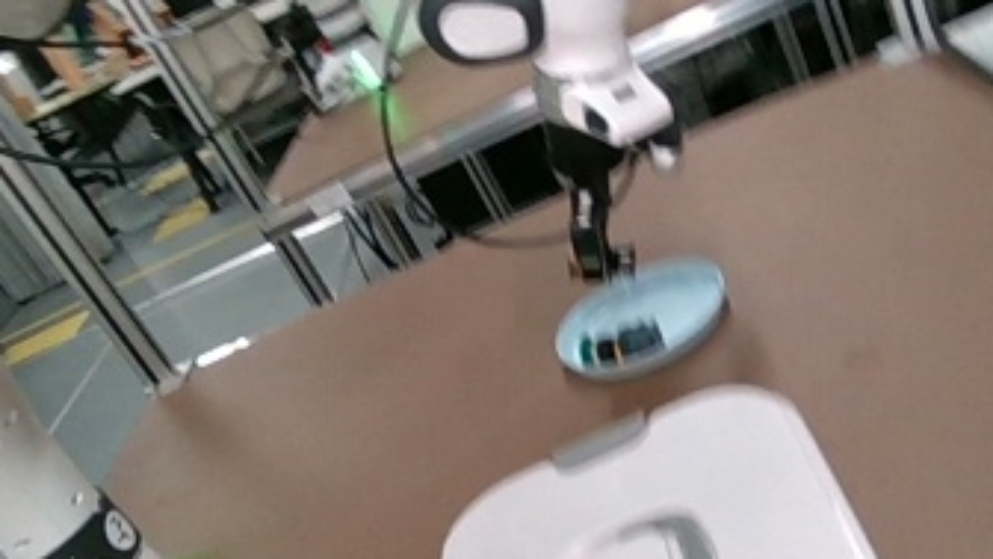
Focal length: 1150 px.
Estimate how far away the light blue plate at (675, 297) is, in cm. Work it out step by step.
Real size ≈ 18.0 cm
Edge pixels: (561, 362), (722, 281)
Apparent size = √((722 - 561)² + (362 - 281)²) = 180 px
Distance from the camera = focal length × real size / apparent size = 1150 × 18.0 / 180 = 115.0 cm
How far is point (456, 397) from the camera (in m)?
1.219
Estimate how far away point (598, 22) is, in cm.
95.0
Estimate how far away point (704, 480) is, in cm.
65.4
